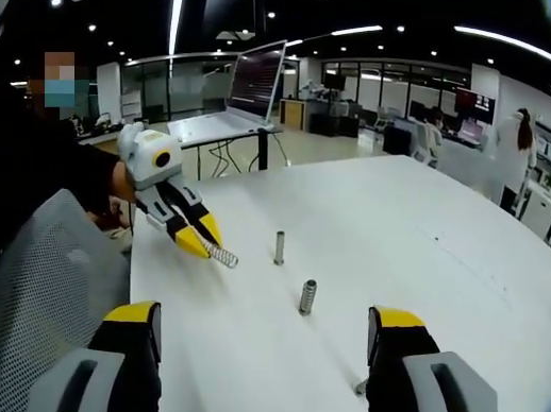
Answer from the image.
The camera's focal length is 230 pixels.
- What's the depth of point (x=145, y=207) in this frame? Use m.
- 0.257 m.
- What's the depth to point (x=390, y=125)? Use m.
- 4.083 m.
- Estimate the camera's range to point (x=283, y=264). Use m.
- 0.342 m.
- Could you work out the distance between point (x=330, y=355) and point (x=283, y=264)? Use m.
- 0.161 m.
